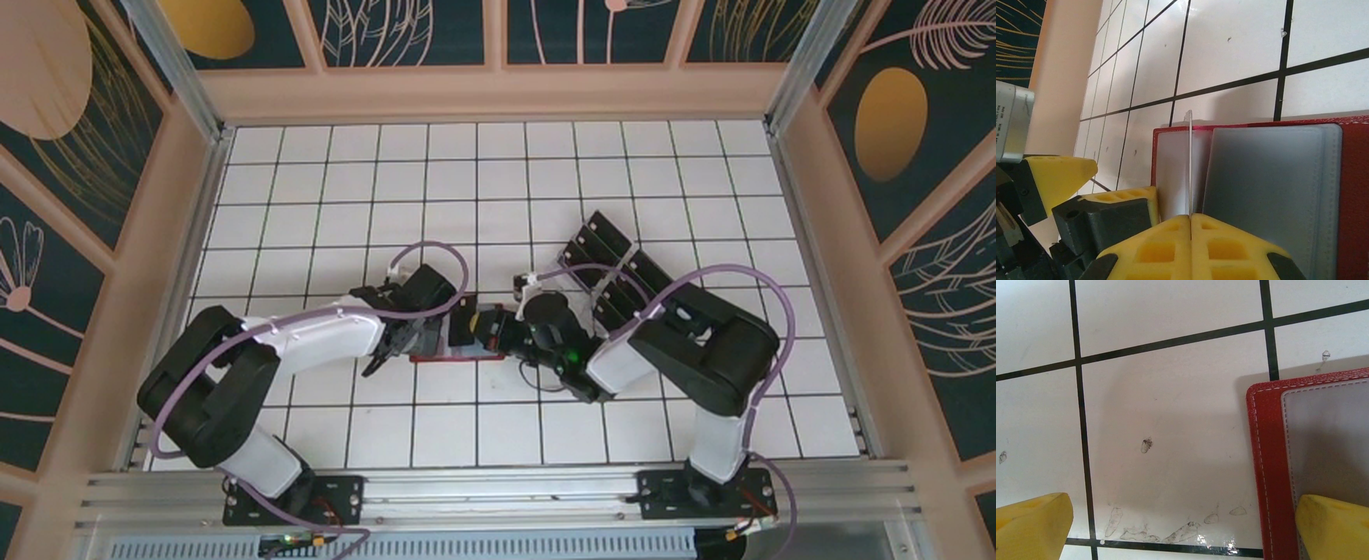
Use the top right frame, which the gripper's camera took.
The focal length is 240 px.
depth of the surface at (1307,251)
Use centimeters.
8.1 centimeters

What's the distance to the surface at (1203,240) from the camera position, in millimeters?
70 millimeters

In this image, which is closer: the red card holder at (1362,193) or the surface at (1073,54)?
the red card holder at (1362,193)

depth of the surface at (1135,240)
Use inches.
2.8 inches

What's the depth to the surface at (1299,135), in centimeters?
9.0 centimeters

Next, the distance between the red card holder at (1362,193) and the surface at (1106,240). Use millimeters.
115 millimeters

